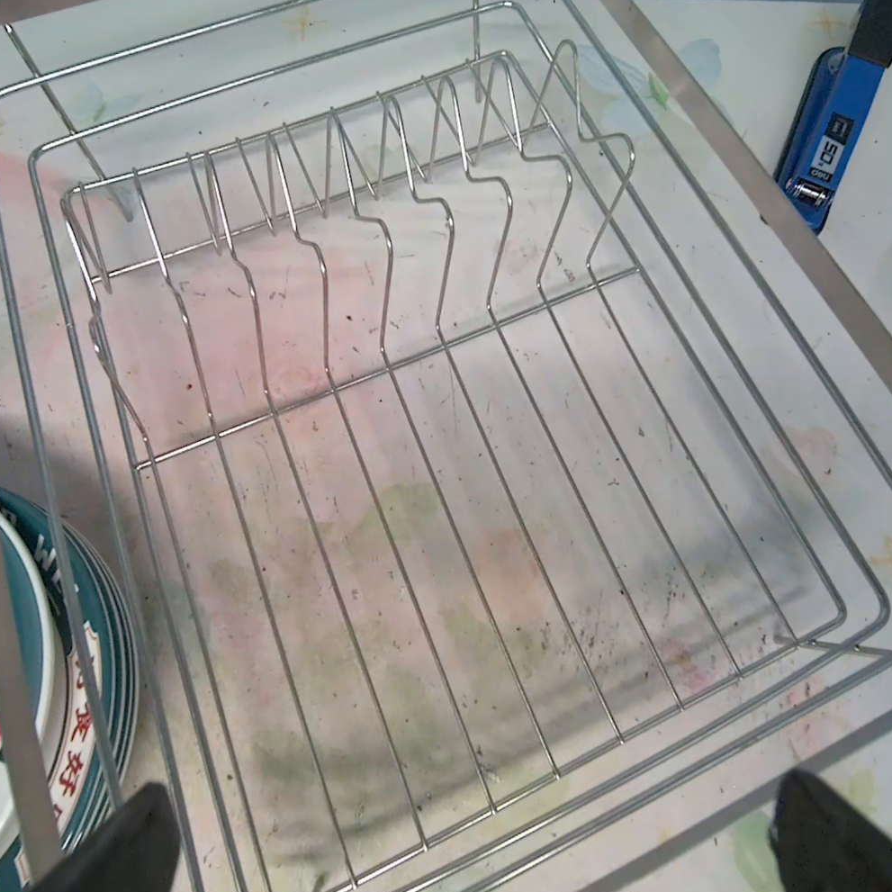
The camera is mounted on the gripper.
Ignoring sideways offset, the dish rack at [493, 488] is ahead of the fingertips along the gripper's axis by 8.6 in.
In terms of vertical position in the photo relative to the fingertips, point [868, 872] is further down.
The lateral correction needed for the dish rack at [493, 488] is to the right.
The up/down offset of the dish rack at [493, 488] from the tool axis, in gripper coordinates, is 2.6 in down.
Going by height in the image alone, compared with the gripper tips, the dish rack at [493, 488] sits higher.
